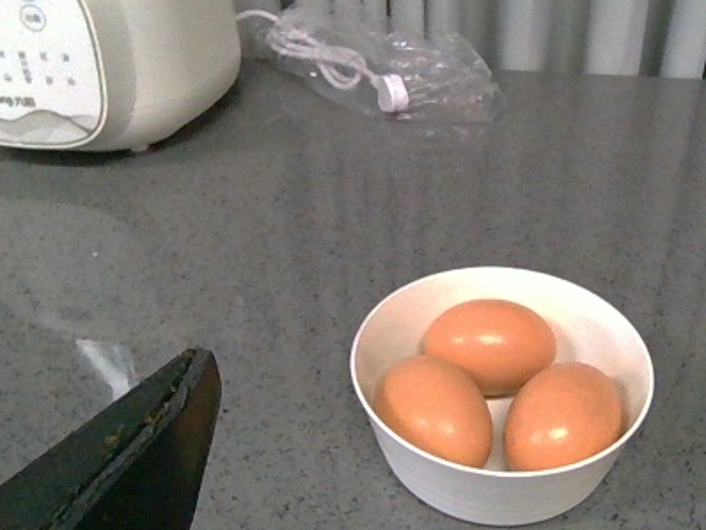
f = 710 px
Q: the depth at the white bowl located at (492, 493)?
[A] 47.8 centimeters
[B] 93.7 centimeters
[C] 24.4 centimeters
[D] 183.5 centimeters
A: C
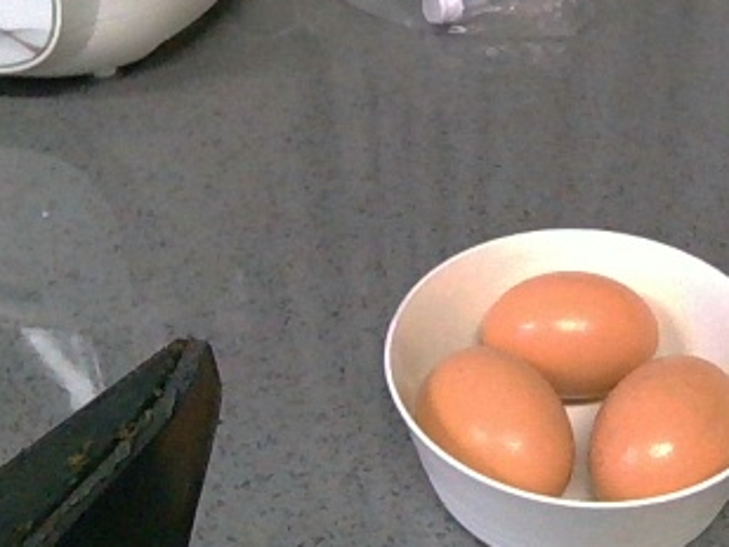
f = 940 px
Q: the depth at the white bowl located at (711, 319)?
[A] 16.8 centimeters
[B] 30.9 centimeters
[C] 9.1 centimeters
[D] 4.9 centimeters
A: B
